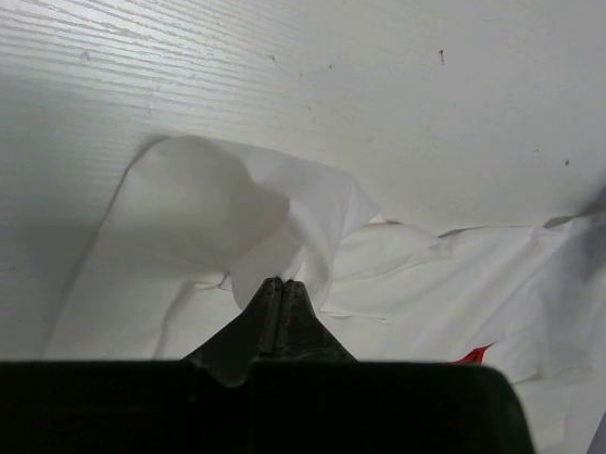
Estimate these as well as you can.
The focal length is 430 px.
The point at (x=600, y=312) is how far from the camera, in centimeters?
56.3 centimeters
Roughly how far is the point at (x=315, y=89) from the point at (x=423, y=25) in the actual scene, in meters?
0.088 meters
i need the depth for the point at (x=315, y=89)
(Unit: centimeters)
25.0 centimeters
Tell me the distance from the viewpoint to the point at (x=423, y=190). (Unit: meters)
0.319 meters
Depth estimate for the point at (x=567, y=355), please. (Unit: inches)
21.6 inches
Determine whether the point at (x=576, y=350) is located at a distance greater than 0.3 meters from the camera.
yes
